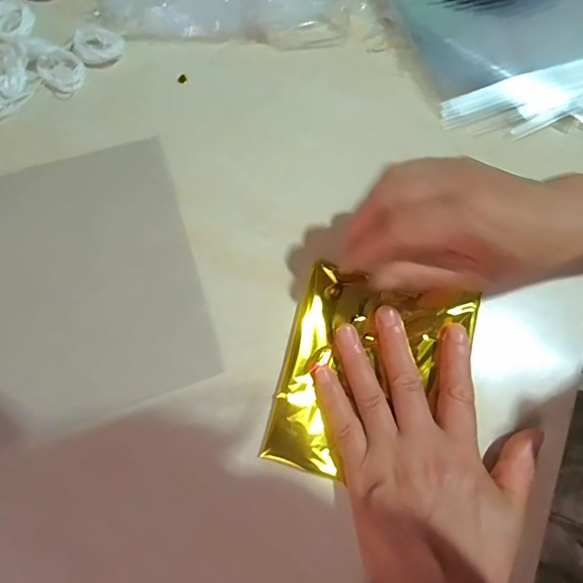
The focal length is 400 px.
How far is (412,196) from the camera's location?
0.216m

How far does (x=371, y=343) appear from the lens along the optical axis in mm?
273

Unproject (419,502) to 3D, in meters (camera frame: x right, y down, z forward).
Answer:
(0.068, 0.111, 0.218)

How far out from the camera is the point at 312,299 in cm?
28.1

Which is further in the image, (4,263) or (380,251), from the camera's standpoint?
(4,263)

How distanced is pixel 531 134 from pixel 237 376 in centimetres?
30.5

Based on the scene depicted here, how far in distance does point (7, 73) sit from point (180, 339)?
0.860 feet

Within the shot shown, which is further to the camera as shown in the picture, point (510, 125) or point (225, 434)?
point (510, 125)

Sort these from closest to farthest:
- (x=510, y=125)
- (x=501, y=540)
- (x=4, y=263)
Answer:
(x=501, y=540) < (x=4, y=263) < (x=510, y=125)

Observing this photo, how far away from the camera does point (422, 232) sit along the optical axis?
212 millimetres

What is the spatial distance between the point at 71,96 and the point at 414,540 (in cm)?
38.7

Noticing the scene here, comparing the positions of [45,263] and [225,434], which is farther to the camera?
[45,263]

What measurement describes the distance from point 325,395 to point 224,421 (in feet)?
0.216

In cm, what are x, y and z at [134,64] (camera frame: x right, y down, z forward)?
(-13.2, -19.2, 33.3)

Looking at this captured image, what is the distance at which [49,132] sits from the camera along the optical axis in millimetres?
308

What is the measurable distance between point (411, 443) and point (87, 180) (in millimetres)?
290

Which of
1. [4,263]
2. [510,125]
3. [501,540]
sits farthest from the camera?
[510,125]

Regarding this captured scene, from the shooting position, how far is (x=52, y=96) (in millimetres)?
320

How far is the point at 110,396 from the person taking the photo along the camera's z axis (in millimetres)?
260

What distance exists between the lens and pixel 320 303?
0.919 feet

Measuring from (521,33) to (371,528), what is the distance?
0.415 m

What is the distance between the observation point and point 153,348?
273mm

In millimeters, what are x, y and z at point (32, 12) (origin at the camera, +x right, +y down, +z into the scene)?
(-228, -246, 345)
